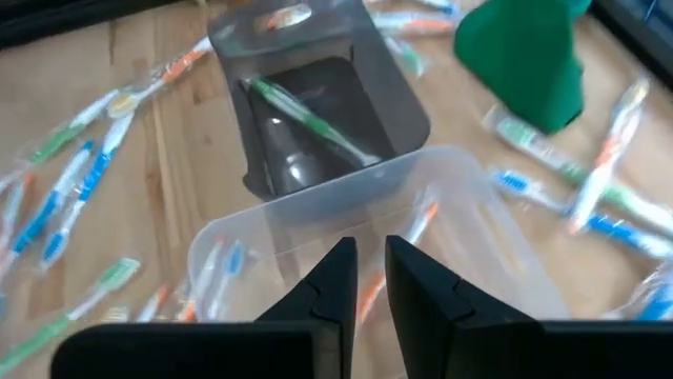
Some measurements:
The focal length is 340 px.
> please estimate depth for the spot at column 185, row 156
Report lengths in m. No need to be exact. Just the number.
0.33
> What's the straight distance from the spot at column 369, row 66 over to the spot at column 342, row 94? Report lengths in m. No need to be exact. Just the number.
0.04
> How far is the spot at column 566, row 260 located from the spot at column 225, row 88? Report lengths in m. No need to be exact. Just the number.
0.36
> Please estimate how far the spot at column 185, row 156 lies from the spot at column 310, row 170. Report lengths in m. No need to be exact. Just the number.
0.13
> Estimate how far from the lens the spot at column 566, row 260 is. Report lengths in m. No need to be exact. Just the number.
0.27
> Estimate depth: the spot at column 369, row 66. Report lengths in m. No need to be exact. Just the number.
0.36
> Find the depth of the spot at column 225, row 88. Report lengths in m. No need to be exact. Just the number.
0.37
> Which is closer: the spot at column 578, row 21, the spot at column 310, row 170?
spot at column 310, row 170
